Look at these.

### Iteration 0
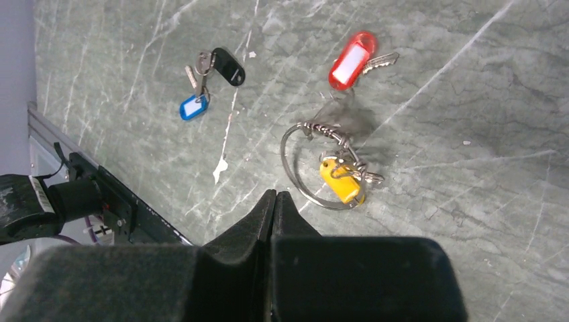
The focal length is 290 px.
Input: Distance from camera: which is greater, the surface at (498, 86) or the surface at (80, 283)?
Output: the surface at (498, 86)

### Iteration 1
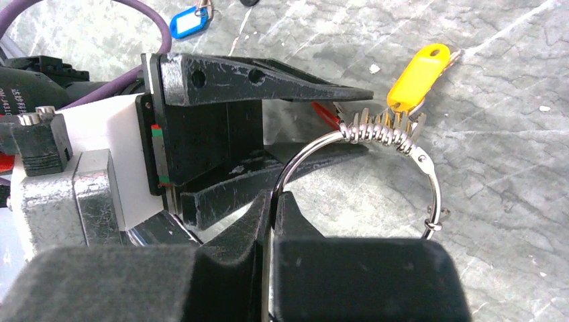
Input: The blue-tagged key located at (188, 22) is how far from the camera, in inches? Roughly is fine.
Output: approximately 10 inches
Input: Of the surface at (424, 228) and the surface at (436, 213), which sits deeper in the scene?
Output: the surface at (424, 228)
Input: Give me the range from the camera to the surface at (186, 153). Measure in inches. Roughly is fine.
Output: approximately 6 inches

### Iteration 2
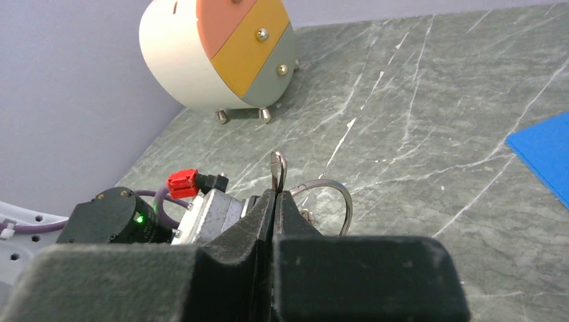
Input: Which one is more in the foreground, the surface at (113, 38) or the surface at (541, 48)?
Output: the surface at (541, 48)
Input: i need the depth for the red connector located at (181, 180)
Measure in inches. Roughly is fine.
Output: approximately 8 inches
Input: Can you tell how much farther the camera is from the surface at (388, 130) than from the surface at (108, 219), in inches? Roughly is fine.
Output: approximately 9 inches
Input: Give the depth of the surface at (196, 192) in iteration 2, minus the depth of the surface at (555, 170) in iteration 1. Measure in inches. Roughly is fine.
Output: 2 inches

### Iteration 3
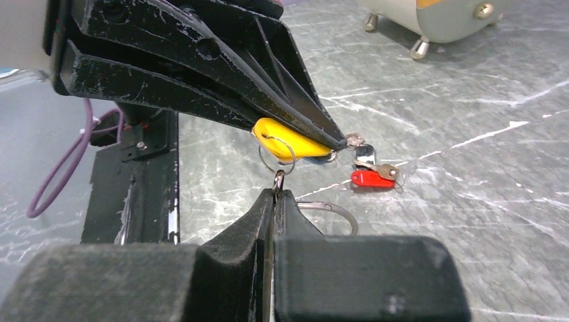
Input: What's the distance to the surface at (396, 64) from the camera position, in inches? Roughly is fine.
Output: approximately 18 inches

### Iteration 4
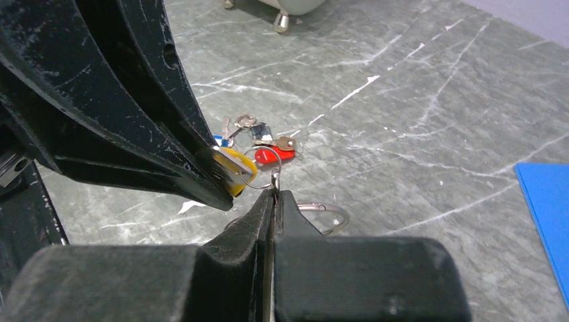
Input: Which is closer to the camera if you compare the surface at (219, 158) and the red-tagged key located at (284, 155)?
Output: the surface at (219, 158)
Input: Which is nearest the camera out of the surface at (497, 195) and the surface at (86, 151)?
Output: the surface at (86, 151)
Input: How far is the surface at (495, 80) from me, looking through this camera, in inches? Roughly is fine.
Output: approximately 16 inches

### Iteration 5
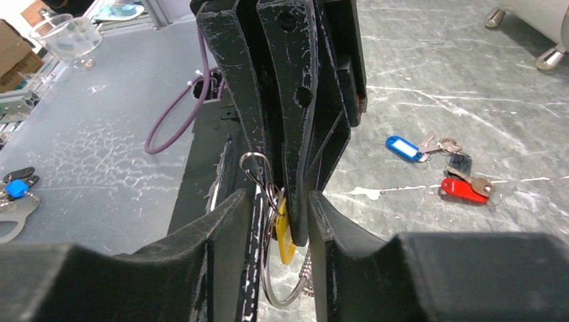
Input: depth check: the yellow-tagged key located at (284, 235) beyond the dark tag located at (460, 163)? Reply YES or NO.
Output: NO
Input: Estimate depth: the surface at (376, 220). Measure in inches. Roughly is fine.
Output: approximately 13 inches
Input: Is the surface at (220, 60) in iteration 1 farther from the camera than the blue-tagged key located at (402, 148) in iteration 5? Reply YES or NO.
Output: NO
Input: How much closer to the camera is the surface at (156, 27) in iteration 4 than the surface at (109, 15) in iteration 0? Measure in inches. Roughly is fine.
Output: 12 inches
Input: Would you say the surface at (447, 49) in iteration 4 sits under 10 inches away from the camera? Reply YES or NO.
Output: NO
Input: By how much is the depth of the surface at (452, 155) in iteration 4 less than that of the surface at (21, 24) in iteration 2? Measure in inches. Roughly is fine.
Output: 8 inches
